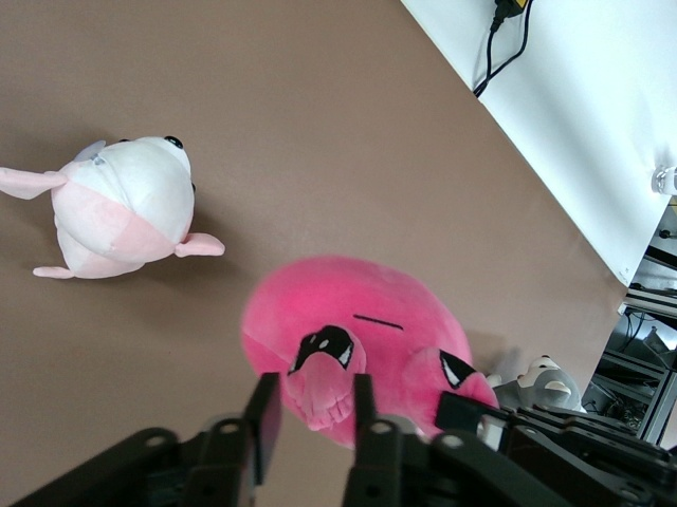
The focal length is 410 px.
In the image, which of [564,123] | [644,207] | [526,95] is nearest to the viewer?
[526,95]

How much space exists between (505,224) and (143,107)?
2.062 ft

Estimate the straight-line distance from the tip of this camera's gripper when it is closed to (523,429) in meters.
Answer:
0.10

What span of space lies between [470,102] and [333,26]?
269 millimetres

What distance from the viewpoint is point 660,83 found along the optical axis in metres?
0.96

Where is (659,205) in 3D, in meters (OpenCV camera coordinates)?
(0.839, -0.139, 1.073)

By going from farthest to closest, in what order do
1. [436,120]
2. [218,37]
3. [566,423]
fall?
[436,120] > [218,37] > [566,423]

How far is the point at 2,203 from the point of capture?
39.3cm

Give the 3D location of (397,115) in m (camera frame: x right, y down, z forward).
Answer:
(0.082, -0.211, 0.606)

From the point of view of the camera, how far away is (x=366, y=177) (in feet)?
1.96

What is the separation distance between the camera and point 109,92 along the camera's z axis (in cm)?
42.0

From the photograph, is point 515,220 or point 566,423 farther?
point 515,220

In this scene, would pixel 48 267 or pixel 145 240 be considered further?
pixel 48 267

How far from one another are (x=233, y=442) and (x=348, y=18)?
1.858 ft

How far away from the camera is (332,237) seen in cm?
58.5

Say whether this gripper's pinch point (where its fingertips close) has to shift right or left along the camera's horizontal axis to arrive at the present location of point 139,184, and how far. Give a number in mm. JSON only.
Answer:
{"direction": "left", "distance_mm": 141}

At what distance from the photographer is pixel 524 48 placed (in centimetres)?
71.4

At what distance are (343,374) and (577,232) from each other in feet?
2.83

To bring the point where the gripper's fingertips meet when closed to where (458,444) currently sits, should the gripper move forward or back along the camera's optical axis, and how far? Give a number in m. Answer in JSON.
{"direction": "back", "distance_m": 0.057}

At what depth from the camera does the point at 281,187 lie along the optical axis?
1.753 ft

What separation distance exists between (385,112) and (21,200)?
453mm

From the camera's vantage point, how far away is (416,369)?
249 mm

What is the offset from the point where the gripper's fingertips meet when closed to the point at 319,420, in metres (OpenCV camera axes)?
(-0.001, 0.022, 0.048)

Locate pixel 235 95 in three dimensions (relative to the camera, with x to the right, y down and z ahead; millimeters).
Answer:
(-126, -193, 485)

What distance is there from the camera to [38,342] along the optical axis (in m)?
0.43

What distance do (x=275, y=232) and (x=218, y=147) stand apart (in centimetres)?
12.8

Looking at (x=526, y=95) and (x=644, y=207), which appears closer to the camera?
(x=526, y=95)
